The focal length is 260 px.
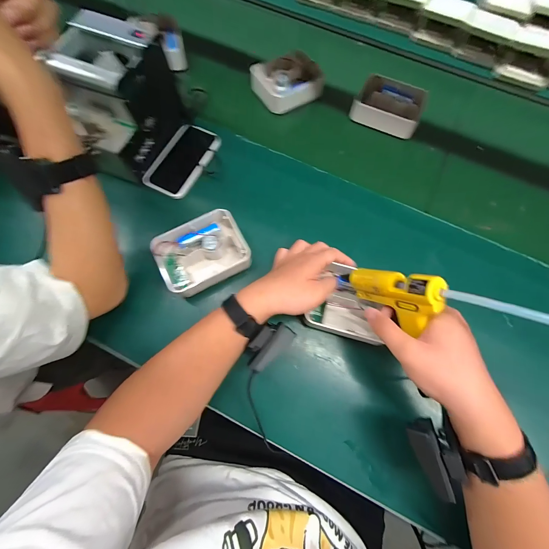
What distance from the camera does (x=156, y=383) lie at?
32.1cm

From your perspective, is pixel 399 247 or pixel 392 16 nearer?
pixel 399 247

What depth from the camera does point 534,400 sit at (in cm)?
41.4

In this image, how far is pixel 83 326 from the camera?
33.4 cm

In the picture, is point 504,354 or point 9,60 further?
point 504,354

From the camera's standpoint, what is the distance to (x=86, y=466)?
254mm

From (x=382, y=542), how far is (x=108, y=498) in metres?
0.496

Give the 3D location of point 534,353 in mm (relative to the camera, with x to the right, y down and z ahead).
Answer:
(427, 130, 424)

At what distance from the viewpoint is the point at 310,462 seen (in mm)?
344

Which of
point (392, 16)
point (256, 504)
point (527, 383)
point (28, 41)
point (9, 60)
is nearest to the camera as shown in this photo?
point (9, 60)

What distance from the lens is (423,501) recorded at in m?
0.330

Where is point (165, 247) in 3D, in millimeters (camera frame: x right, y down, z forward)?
(-166, -41, 394)

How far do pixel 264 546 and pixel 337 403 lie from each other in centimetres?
17.9

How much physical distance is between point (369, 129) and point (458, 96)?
258 mm

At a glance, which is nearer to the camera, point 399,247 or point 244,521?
point 244,521

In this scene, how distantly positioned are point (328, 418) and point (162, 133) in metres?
0.536

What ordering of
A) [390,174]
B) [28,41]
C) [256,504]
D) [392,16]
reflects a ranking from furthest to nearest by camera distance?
[392,16] > [390,174] > [256,504] > [28,41]

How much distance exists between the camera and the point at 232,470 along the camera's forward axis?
0.410 meters

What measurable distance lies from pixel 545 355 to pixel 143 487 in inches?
23.45

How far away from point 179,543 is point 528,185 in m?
0.791

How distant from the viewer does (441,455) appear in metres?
0.259

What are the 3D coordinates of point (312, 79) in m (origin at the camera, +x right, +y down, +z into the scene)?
(0.080, -0.404, 0.537)

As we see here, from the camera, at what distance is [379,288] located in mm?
309
